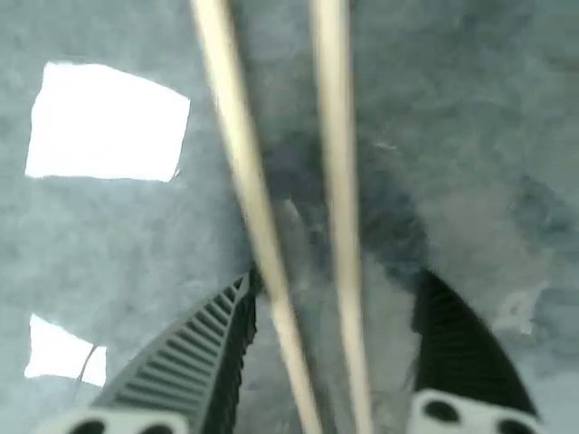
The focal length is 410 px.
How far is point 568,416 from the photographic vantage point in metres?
0.149

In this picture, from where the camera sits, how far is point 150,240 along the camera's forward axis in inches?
4.41

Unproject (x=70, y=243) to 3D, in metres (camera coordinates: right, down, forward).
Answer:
(-0.060, 0.007, 0.113)

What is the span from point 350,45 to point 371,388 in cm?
11.1

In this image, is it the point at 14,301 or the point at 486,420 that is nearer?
the point at 486,420

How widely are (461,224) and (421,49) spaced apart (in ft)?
0.154

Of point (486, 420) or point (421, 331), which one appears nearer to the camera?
point (486, 420)

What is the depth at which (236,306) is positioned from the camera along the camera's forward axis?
104 mm

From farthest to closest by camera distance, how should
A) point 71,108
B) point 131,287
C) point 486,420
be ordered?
point 131,287, point 71,108, point 486,420

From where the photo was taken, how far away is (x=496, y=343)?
0.295 ft

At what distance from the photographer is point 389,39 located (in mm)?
87

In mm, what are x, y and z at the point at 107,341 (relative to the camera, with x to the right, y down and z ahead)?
(-58, 39, 130)

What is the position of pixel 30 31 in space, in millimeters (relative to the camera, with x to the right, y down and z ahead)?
(-55, -39, 86)

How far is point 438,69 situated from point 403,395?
109mm

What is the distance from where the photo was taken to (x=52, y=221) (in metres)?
0.109

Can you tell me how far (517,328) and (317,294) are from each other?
0.210 feet

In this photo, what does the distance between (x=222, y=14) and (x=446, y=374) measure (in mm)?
87

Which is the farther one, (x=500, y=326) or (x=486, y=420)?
(x=500, y=326)

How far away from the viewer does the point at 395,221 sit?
10.9cm

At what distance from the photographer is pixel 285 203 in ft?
0.349

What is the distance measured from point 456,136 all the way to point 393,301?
0.051m

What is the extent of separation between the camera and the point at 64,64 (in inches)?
3.53

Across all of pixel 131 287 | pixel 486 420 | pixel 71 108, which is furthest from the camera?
pixel 131 287
